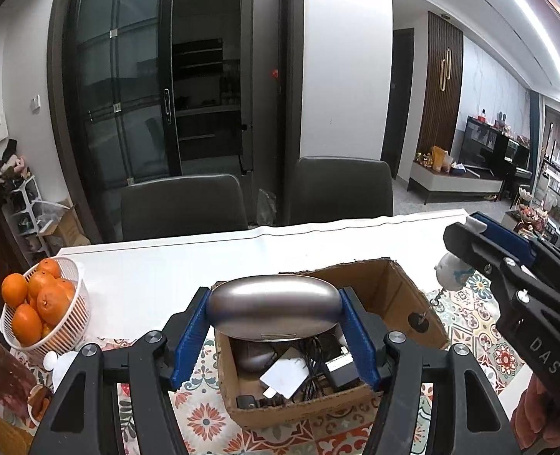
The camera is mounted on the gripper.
camera range to the patterned tile mat @ column 208, row 423: 22.3 cm
the open cardboard box @ column 404, row 293 or the white table @ column 185, row 266 farther away: the white table
range delta the white charger @ column 283, row 377 minus the smooth metallic oval case @ column 274, row 308: 17.5 cm
Distance (the white charger @ column 283, row 377, the patterned tile mat @ column 208, row 423): 12.6 cm
